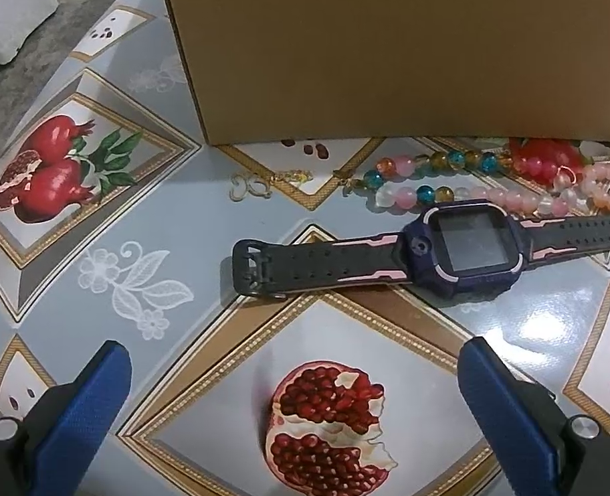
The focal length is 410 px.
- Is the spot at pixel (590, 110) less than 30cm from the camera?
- Yes
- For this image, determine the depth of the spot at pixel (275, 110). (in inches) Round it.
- 7in
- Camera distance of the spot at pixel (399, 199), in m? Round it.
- 0.18m
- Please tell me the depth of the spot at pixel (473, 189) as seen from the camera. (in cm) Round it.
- 18cm
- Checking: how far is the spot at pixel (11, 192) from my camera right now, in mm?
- 197mm
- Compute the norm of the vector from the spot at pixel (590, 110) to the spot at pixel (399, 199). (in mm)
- 131mm
